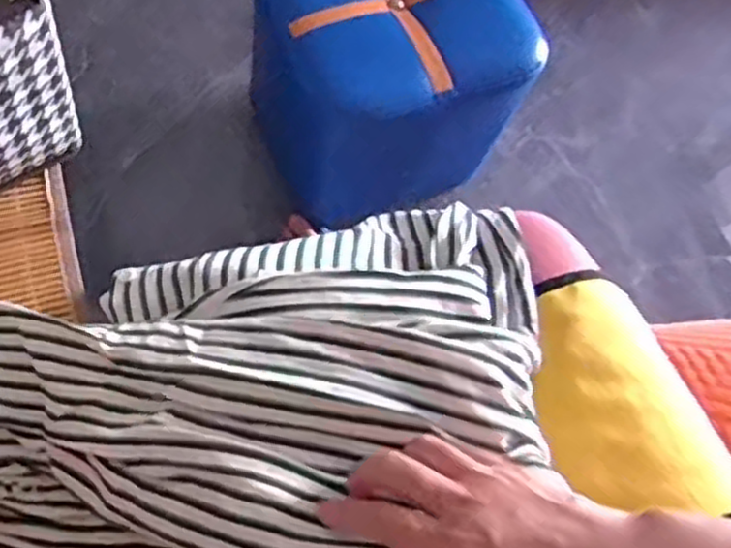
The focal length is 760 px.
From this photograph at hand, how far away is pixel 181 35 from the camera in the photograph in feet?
3.766

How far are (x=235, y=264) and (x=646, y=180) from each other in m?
0.851

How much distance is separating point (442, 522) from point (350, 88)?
0.585 meters

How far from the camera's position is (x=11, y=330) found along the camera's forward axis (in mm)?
475

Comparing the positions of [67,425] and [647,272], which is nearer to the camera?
[67,425]

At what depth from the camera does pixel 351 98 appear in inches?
34.46

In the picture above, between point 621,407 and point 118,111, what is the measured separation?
0.791 metres

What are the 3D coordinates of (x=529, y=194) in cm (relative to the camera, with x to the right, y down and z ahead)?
(21.3, -11.4, 113.8)

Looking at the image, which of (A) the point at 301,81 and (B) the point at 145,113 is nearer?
(A) the point at 301,81

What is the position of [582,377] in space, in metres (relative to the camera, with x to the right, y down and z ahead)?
(0.128, 0.064, 0.523)

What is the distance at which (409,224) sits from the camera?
62.3 centimetres

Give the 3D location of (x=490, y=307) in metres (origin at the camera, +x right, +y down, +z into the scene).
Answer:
(0.074, 0.021, 0.525)

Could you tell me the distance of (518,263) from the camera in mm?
553

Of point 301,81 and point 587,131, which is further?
point 587,131

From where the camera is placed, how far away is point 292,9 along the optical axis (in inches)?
33.03

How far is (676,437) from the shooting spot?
0.524 meters

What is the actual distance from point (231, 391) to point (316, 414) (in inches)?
2.04

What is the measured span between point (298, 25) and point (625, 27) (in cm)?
66.8

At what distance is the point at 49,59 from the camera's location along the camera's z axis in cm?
46.7

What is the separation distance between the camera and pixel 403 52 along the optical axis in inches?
32.80

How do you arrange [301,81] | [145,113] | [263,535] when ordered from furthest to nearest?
[145,113]
[301,81]
[263,535]

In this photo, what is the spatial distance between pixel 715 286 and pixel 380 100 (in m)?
0.553

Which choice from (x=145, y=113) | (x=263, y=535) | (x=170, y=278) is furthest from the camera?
(x=145, y=113)
